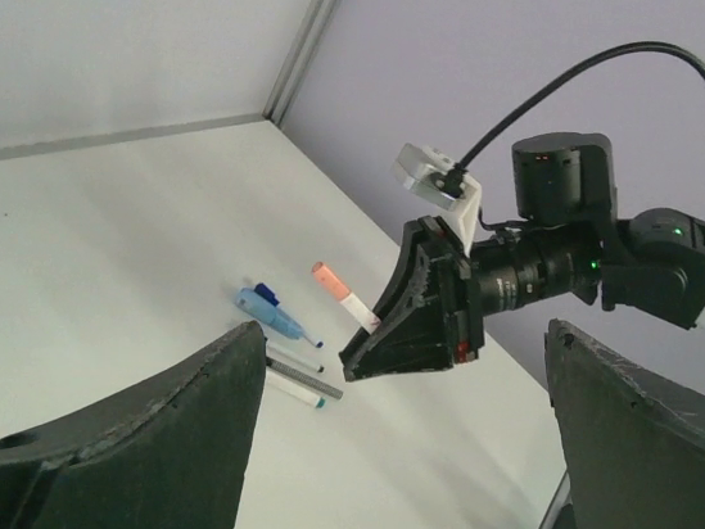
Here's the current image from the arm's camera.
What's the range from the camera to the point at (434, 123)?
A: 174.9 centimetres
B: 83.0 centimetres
B
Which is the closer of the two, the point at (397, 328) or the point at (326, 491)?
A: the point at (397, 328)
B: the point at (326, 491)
A
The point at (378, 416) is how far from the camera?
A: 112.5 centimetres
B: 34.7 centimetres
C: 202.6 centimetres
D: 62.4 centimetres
D
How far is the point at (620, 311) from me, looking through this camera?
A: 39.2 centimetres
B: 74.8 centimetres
B
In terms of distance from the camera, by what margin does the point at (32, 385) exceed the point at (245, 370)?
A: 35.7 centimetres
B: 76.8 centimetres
A
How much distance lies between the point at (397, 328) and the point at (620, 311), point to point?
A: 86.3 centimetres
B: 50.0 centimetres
B
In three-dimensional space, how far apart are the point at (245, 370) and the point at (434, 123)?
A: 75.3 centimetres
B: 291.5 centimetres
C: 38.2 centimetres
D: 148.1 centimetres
A
